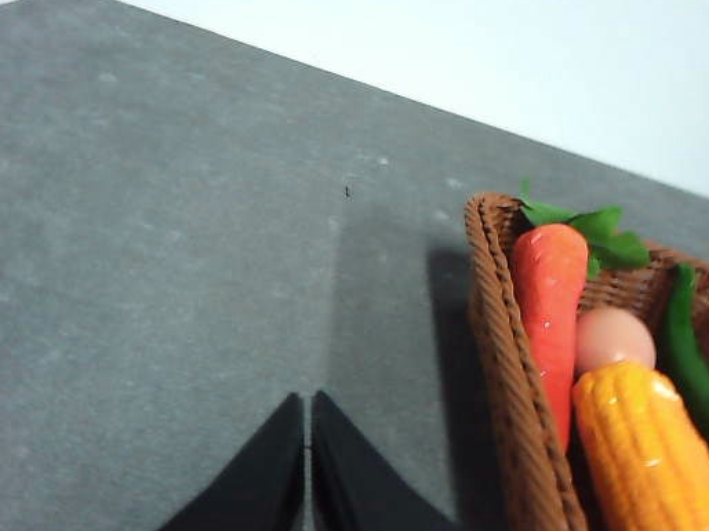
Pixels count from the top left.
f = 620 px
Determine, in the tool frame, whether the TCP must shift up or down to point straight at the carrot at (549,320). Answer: down
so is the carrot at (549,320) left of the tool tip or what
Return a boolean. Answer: false
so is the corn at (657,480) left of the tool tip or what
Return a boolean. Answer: false
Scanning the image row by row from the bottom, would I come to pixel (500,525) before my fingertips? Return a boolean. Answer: true
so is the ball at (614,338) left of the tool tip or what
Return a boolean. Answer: false
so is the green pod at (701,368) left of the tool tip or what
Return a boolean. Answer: false
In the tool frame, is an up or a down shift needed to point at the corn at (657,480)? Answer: down
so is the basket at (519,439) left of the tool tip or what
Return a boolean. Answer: false
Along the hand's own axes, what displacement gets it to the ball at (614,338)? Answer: right 15.6 cm / down 8.1 cm / forward 18.3 cm
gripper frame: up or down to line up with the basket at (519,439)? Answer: down
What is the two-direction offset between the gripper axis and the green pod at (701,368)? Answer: right 21.8 cm / down 10.9 cm
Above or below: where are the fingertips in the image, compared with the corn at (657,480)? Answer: above
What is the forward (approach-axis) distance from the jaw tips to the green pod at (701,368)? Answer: 20.2 cm
